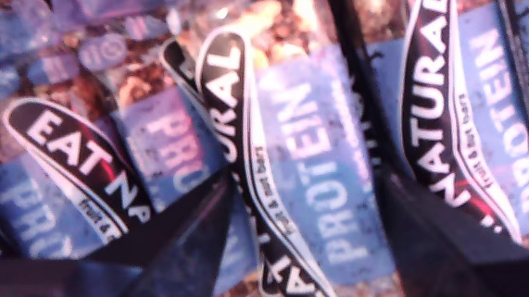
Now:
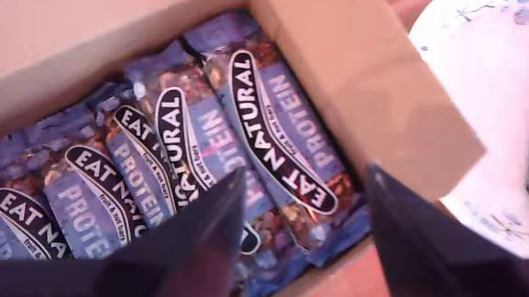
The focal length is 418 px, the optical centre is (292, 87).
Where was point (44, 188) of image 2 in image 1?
[116, 109]
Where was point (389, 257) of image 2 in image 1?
on the gripper
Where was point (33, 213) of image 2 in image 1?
[96, 153]
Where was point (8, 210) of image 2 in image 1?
[47, 143]
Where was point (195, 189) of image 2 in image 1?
[444, 171]
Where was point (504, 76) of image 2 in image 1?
out of view
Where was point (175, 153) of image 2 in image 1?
[425, 103]
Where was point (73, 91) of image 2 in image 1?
out of view
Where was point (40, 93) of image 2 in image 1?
out of view
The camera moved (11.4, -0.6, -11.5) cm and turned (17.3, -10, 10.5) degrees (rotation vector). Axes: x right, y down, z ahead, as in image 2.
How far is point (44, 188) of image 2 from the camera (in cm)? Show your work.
In image 1: (116, 109)
Lens distortion: small
With the camera's turn undone = (116, 109) rotated by (-17.3, 10, -10.5) degrees = (206, 263)
Shift in x = 206 - 44 = 162 px
Pixels from centre = 206 - 292 = -86 px
Depth = (focal length × move right - pixels from centre × move ahead) / shift = (418 × 11.4 - (-86) × (-11.5)) / 162 = (4765.2 - 989) / 162 = 3776.2 / 162 = 23.3 cm
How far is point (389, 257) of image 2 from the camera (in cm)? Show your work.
In image 1: it moves with the camera, so can't triangulate
Depth by eye ≈ 10.8 cm
